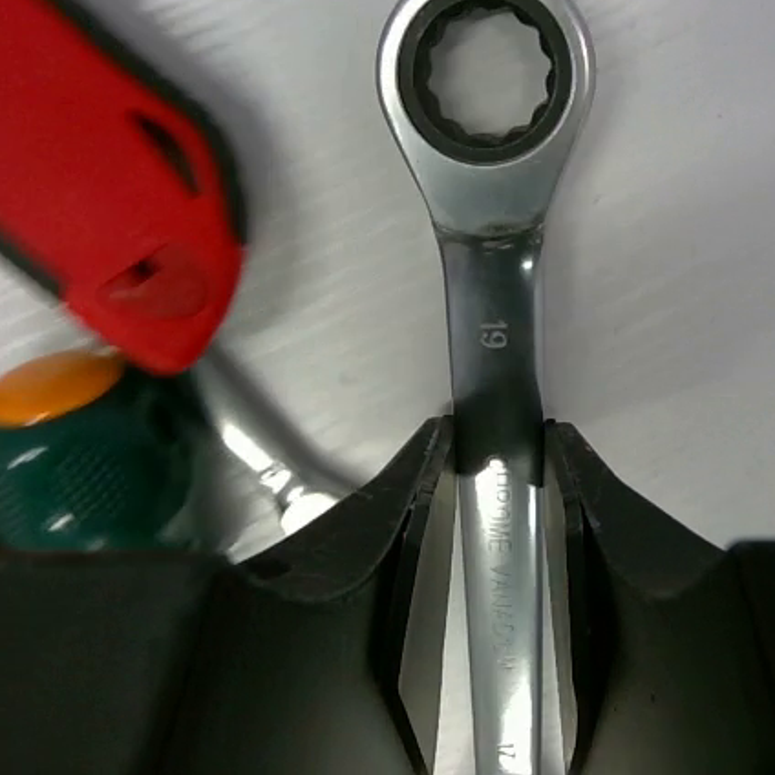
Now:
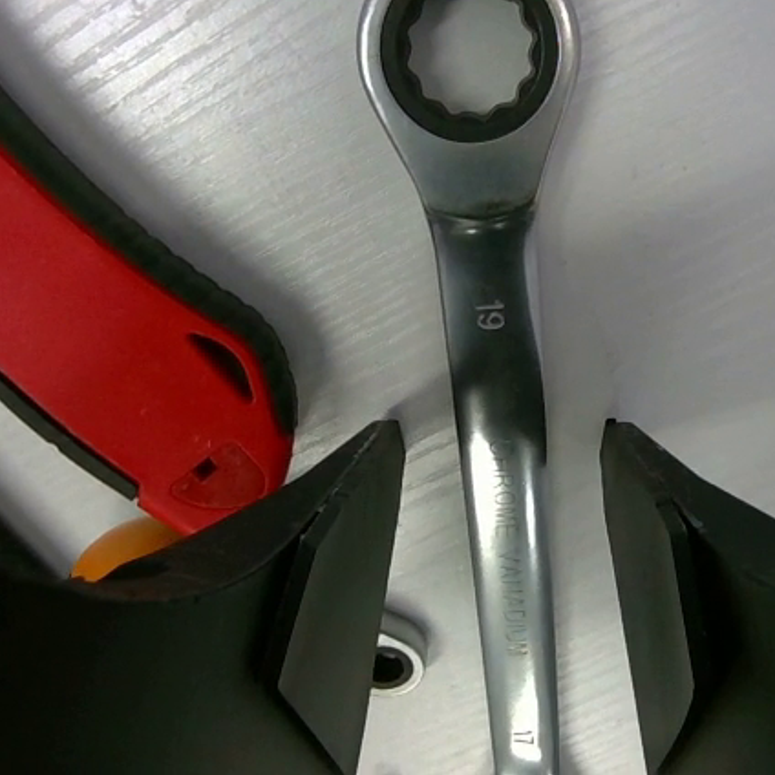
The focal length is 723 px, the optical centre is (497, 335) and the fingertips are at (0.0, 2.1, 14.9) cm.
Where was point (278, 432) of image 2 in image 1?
[226, 238]
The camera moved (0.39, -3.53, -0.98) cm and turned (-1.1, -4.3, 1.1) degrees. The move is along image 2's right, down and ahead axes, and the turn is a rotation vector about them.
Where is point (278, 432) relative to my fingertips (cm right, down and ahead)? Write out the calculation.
In image 1: (226, 238)
Lens distortion: small
Without the rotation = (226, 238) rotated by (1.1, 4.3, -1.1) degrees = (284, 231)
Disparity in y = 231 - 432 = -201 px
Pixels from centre = 231 - 335 = -104 px
Depth = (focal length * move down - pixels from centre * move ahead) / disparity = (723 * (-3.53) - (-104) * (-0.98)) / (-201) = (-2552.19 - 101.92) / (-201) = -2654.11 / (-201) = 13.2 cm
Right of the camera = (x - centre x) * depth / focal length = (278 - 497) * 13.2 / 723 = -4.0 cm
Down from the camera = (y - centre y) * depth / focal length = (432 - 335) * 13.2 / 723 = 1.8 cm
From the fingertips = (right, down, depth) - fingertips = (-4.0, 1.8, 13.2) - (0.0, 2.1, 14.9) = (-4.0, -0.3, -1.7) cm
Between the fingers? maybe
